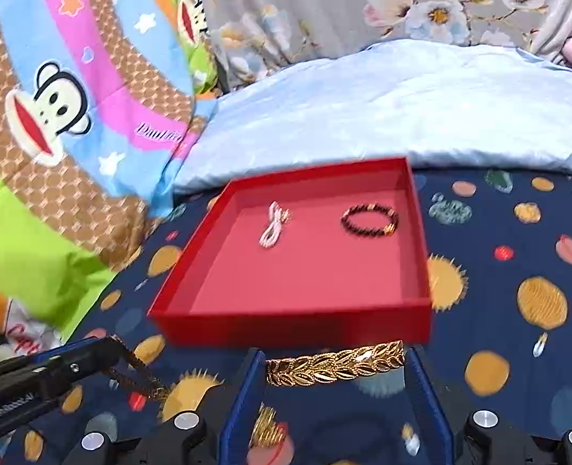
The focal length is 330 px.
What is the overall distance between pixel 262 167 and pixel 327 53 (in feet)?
2.753

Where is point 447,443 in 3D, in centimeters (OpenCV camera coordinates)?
(3.5, 4.7, 5.8)

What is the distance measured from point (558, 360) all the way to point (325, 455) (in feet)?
0.624

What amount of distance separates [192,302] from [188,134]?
18.91 inches

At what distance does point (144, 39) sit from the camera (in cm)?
73.4

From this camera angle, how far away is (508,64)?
2.567ft

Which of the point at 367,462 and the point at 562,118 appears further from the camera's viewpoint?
the point at 562,118

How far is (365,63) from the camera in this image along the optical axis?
975mm

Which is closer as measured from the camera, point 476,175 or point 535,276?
point 535,276

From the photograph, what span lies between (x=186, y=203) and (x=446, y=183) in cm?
42.5

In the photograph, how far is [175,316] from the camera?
0.269 meters

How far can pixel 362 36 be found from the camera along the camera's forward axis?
102.6 cm

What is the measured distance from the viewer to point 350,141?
1.636ft

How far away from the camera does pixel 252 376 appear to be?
0.311 feet

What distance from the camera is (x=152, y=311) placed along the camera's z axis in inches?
11.19

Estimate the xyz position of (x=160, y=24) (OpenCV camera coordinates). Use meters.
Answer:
(-0.370, -0.587, 0.759)

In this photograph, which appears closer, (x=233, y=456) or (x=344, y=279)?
(x=233, y=456)
